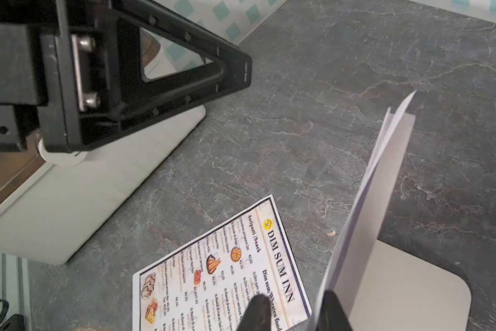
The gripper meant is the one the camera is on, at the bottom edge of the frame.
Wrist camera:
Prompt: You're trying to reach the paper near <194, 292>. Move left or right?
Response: Left

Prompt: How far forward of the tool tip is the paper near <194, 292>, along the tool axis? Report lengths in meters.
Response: Approx. 0.187 m

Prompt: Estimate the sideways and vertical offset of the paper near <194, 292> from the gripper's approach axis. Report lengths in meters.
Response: Left 0.117 m / down 0.219 m

